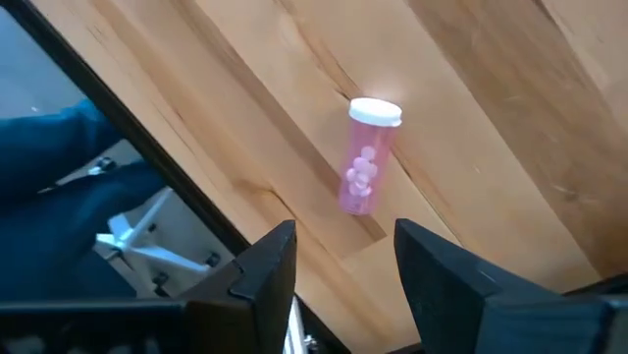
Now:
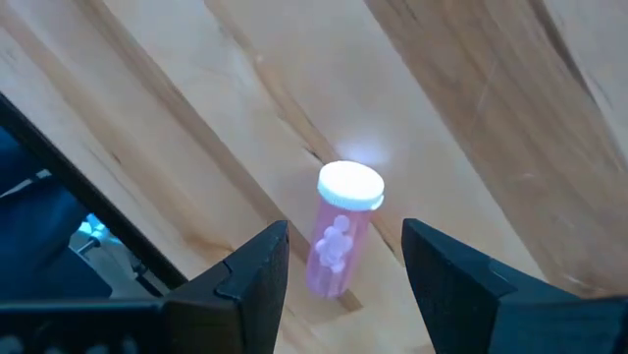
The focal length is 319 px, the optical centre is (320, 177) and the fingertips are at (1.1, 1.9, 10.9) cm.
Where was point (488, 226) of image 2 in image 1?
[486, 146]
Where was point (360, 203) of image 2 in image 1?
[383, 120]
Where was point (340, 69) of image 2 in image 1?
[365, 22]
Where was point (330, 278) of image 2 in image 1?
[360, 201]
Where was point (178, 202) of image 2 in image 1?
[230, 150]
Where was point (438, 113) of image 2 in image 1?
[442, 53]
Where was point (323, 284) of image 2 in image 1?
[354, 205]
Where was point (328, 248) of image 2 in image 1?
[357, 175]
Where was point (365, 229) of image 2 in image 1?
[386, 156]
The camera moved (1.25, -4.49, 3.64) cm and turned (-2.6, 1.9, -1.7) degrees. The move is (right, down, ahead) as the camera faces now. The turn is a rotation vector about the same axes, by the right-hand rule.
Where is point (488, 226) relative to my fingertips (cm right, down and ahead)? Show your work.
Match in image 1: (486, 146)
Lens distortion: small
Corrected for the turn = (486, 146) rotated by (2.6, -1.9, 1.7) degrees = (475, 137)
Shift in y = 137 - 226 = -89 px
Pixels from centre = 137 - 177 = -40 px
Depth = (focal length · move down - pixels from centre · move ahead) / shift = (319 · (-4.49) - (-40) · 3.64) / (-89) = (-1432.31 - (-145.6)) / (-89) = -1286.71 / (-89) = 14.5 cm
Right of the camera = (x - centre x) · depth / focal length = (488 - 320) · 14.5 / 319 = 7.6 cm
Down from the camera = (y - centre y) · depth / focal length = (226 - 177) · 14.5 / 319 = 2.2 cm
From the fingertips = (right, down, depth) - fingertips = (7.6, 2.2, 14.5) - (1.1, 1.9, 10.9) = (6.5, 0.3, 3.6) cm
Between the fingers? no
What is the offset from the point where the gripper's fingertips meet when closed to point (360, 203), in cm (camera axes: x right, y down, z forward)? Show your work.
Match in image 1: (383, 120)
Lens distortion: small
Corrected for the turn = (383, 120) rotated by (2.6, -1.9, 1.7) degrees = (374, 107)
Shift in y = 107 - 203 = -96 px
Pixels from centre = 107 - 177 = -70 px
Depth = (focal length · move down - pixels from centre · move ahead) / shift = (319 · (-4.49) - (-70) · 3.64) / (-96) = (-1432.31 - (-254.8)) / (-96) = -1177.51 / (-96) = 12.3 cm
Right of the camera = (x - centre x) · depth / focal length = (360 - 320) · 12.3 / 319 = 1.5 cm
Down from the camera = (y - centre y) · depth / focal length = (203 - 177) · 12.3 / 319 = 1.0 cm
From the fingertips = (right, down, depth) - fingertips = (1.5, 1.0, 12.3) - (1.1, 1.9, 10.9) = (0.4, -0.9, 1.4) cm
Between the fingers? no
